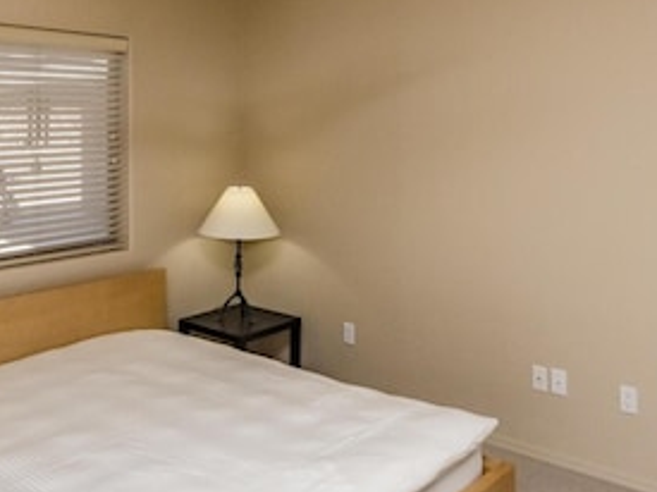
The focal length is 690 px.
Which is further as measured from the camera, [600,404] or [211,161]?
[211,161]

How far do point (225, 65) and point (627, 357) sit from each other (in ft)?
9.24

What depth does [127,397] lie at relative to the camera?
2.69 meters

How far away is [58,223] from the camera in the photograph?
3.58 m

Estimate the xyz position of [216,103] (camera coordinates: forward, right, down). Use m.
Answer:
(4.31, -0.73, -0.92)

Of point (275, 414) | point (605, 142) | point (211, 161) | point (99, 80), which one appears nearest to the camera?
point (275, 414)

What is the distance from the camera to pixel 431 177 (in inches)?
143

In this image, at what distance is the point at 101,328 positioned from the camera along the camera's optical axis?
3617 mm

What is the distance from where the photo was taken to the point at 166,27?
3930 millimetres

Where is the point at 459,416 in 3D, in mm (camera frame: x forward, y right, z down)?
(2582, 460, 600)

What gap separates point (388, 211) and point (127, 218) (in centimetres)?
147

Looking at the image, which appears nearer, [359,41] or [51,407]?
[51,407]

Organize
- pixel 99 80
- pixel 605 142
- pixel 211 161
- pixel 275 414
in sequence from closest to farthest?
pixel 275 414 → pixel 605 142 → pixel 99 80 → pixel 211 161

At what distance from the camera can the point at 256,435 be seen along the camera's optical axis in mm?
2377

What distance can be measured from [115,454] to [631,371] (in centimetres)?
220

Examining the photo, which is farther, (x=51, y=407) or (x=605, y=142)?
(x=605, y=142)

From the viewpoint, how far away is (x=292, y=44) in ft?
13.6

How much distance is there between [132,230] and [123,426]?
168 centimetres

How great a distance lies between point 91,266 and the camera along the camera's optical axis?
3727mm

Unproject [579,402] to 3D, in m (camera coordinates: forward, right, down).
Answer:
(3.31, 1.13, 0.70)

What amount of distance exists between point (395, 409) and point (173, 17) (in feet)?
8.70

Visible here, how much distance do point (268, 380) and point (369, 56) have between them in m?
1.92

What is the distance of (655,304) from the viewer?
305cm
